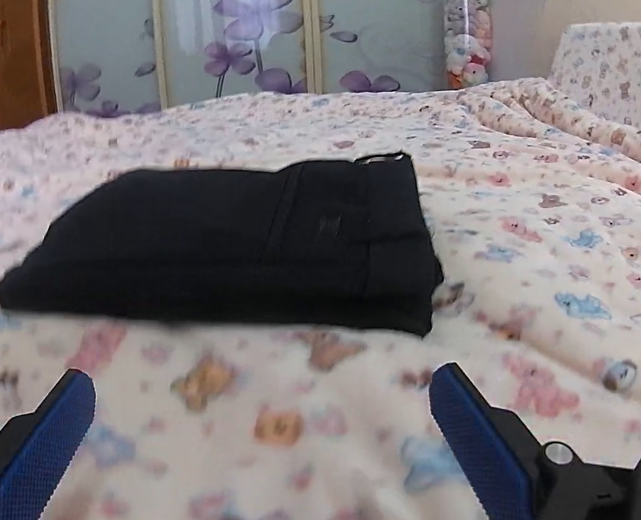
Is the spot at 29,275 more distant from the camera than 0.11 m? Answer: yes
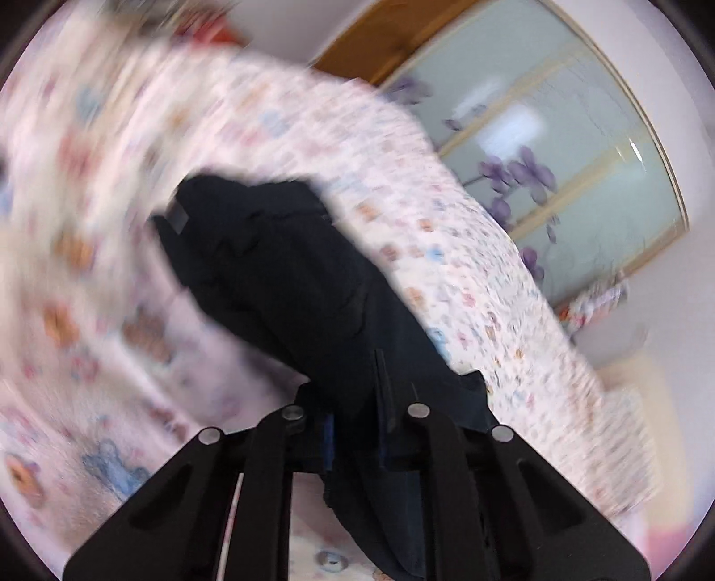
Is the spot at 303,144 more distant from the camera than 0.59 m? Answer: no
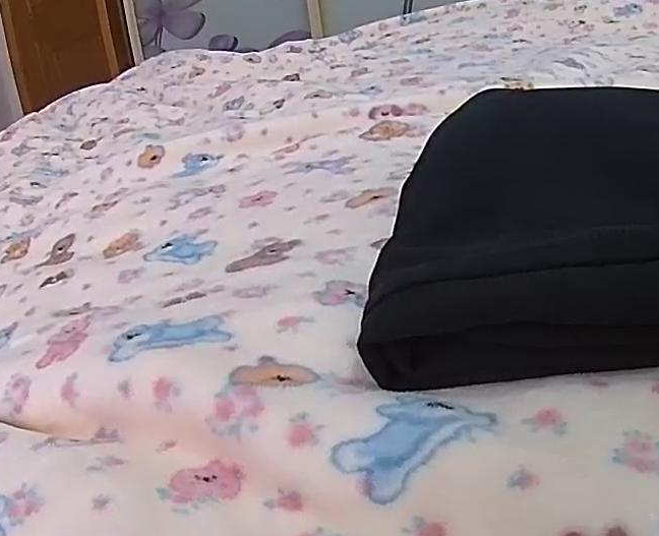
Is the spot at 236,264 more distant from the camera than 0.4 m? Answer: no
